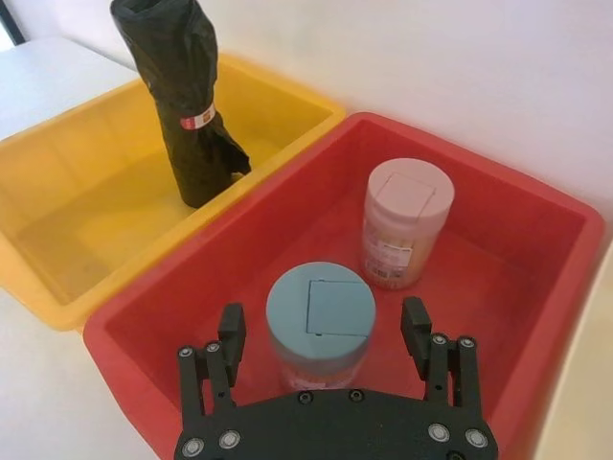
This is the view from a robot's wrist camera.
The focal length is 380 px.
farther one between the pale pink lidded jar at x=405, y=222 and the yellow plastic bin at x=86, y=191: the yellow plastic bin
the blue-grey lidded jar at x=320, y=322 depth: 16 centimeters
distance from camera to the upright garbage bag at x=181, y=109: 24 centimeters
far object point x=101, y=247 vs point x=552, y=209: point x=101, y=247
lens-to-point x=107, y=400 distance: 23 centimeters
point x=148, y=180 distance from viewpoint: 34 centimeters
